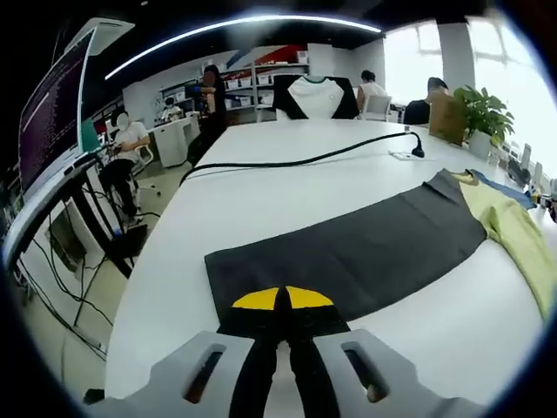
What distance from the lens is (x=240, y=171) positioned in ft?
1.00

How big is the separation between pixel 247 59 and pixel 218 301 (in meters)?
5.49

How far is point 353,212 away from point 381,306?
0.368ft

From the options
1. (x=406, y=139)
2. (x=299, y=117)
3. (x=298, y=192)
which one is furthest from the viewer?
(x=299, y=117)

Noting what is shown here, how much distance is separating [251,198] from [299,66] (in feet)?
16.59

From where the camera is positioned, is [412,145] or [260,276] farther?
[412,145]

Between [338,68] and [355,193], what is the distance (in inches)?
209.94

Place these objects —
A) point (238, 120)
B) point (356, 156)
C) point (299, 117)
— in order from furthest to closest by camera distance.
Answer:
point (238, 120) → point (299, 117) → point (356, 156)

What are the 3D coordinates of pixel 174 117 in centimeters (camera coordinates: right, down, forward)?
(-241.2, -193.5, 314.6)

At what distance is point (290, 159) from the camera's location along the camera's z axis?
0.34 metres

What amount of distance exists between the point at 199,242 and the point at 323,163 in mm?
245

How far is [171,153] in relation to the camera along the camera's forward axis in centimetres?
257.4

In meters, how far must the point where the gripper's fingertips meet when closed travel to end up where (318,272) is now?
0.03

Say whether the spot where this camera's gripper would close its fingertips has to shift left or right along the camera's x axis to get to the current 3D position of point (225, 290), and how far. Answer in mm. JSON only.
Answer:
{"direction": "left", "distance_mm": 41}

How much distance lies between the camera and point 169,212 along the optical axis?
21.7cm

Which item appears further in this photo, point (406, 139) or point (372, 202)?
point (406, 139)

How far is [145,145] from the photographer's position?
1566mm

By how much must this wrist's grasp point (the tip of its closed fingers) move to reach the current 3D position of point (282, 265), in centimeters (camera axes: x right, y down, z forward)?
(0.1, -0.4, 1.5)

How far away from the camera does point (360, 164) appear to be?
1.020 feet

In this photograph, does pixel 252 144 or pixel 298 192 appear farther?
pixel 252 144

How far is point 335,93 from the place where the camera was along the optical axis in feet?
2.79

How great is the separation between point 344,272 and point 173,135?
3168 millimetres

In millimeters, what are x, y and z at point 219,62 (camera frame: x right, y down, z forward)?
(-1755, -3901, 3591)

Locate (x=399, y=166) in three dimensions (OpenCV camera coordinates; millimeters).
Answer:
(228, -78, 304)

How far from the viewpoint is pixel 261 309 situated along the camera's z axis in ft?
0.26

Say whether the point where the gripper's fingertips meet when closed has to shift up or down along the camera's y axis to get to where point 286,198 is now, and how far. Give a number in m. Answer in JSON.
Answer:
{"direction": "up", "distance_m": 0.059}

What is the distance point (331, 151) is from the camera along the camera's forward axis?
0.38m
